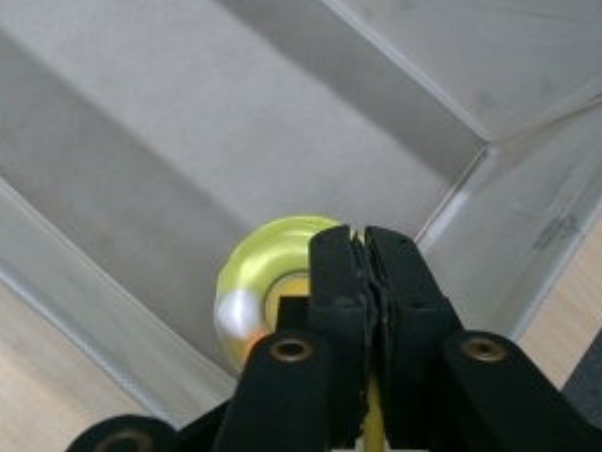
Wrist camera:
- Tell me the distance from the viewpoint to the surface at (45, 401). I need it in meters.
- The camera is 0.350m from the surface at (45, 401).
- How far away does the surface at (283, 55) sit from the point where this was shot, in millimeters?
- Its depth is about 396mm.
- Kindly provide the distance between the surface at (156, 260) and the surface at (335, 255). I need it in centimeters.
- Approximately 28.3cm.
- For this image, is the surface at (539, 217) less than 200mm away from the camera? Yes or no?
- no
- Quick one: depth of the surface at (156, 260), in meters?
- About 0.367m from the camera.
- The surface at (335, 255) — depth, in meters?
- The camera is 0.107m from the surface at (335, 255).
